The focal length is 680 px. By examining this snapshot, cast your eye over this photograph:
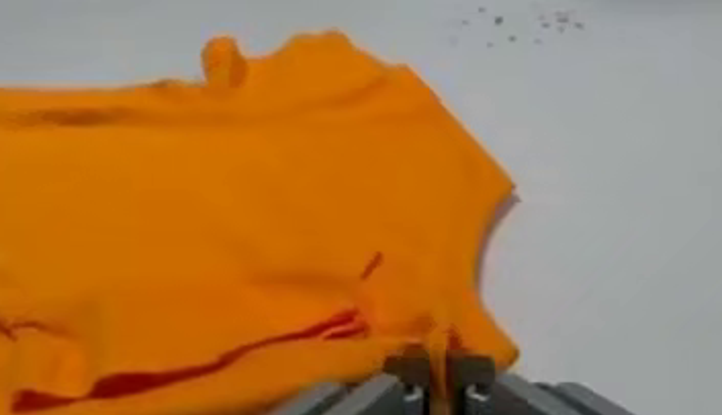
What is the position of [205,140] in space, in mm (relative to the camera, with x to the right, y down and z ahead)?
(-101, -44, 453)

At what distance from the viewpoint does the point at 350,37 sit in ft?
1.929

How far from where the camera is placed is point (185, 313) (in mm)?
316

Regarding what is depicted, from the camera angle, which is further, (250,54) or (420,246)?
(250,54)

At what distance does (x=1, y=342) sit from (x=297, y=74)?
28.1cm

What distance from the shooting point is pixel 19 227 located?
39.0 cm

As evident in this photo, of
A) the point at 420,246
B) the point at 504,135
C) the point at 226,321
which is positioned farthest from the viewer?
the point at 504,135

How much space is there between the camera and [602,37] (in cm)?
54.4

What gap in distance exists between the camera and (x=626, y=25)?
55.9 cm

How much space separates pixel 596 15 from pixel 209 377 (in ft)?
1.542

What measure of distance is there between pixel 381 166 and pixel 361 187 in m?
0.024

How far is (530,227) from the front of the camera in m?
0.354

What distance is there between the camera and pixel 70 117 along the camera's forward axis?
19.42 inches

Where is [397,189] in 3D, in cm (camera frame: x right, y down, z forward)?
(2.1, -1.0, 38.6)

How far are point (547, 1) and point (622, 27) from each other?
9.2cm

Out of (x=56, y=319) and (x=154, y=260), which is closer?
(x=56, y=319)

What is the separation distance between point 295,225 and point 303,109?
13.4 cm

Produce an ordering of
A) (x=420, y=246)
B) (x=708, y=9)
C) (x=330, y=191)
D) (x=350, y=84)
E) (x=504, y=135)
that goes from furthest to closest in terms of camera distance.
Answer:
(x=708, y=9)
(x=350, y=84)
(x=504, y=135)
(x=330, y=191)
(x=420, y=246)

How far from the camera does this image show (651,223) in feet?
1.134

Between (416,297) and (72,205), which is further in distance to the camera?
(72,205)

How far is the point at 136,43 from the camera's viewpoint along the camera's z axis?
621 millimetres

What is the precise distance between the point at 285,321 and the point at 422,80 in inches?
10.25

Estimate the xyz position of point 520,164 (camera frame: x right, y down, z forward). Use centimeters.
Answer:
(9.6, -2.6, 40.3)
